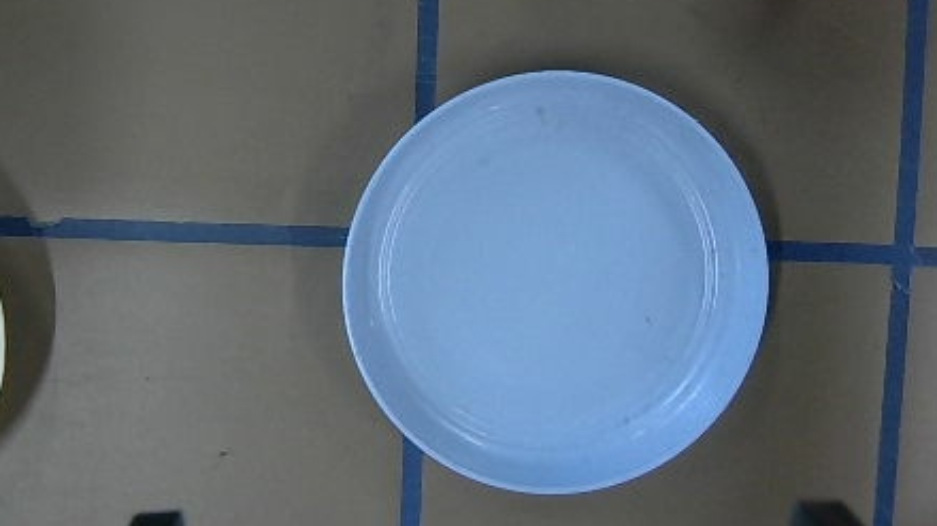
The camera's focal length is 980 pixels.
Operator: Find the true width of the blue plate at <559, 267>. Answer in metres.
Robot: About 0.203 metres, judging by the image.
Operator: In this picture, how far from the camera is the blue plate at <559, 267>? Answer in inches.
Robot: 19.0 inches, roughly.
